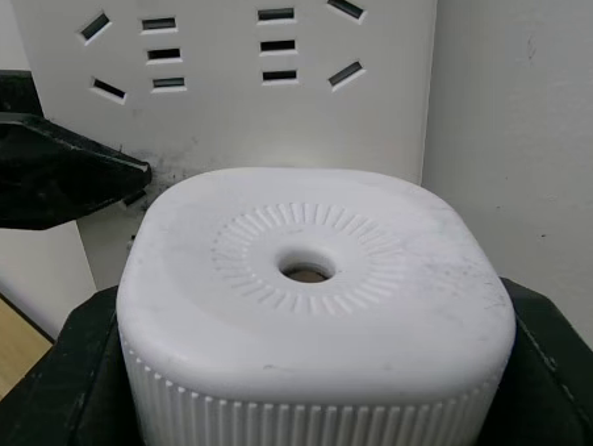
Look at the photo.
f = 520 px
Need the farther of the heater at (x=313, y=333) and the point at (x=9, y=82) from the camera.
My answer is the point at (x=9, y=82).
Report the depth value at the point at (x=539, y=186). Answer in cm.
Depth: 16.0 cm.
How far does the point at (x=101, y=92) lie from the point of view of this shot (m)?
I'd estimate 0.112 m.
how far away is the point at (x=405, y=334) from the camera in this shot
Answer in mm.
About 66 mm from the camera.
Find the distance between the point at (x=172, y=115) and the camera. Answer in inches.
Its depth is about 4.5 in.
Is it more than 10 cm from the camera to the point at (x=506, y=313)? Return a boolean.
false
